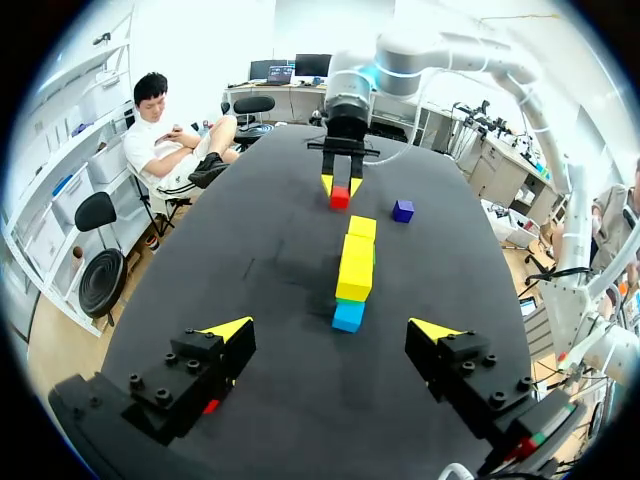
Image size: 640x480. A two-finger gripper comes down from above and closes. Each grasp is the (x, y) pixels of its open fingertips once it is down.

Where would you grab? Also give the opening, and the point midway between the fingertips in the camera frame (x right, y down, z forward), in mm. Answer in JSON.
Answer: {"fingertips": [[330, 259], [376, 268]], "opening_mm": 54, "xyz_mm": [28, 23, 240]}

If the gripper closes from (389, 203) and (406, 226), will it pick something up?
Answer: Yes

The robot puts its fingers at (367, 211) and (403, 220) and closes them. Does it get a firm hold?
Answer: No

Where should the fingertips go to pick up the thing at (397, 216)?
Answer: [[384, 209], [418, 218]]

